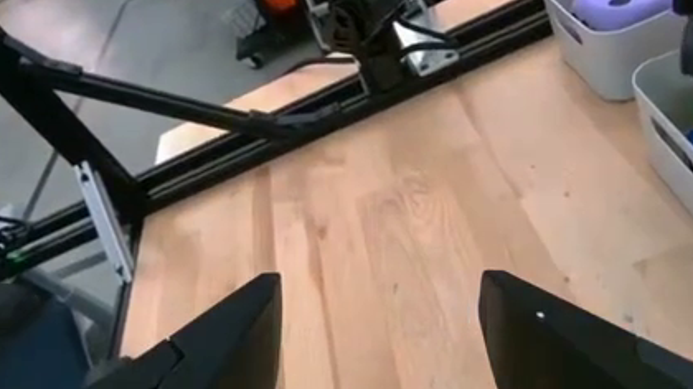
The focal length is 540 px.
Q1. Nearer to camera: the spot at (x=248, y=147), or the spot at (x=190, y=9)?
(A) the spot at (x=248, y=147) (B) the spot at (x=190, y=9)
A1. (A)

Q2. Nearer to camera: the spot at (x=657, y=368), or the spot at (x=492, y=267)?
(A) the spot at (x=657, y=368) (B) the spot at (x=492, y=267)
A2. (A)

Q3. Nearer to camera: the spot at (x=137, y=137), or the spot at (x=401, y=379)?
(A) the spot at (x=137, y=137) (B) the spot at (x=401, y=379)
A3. (B)

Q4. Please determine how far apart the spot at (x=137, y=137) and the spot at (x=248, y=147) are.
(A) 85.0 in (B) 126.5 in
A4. (A)

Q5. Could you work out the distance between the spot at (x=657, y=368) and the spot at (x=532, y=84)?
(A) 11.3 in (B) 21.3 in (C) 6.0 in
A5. (B)

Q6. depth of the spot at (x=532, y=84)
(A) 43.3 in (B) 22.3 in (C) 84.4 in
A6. (B)

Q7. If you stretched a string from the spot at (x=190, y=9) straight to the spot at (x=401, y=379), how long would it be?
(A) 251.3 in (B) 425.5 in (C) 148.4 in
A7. (C)

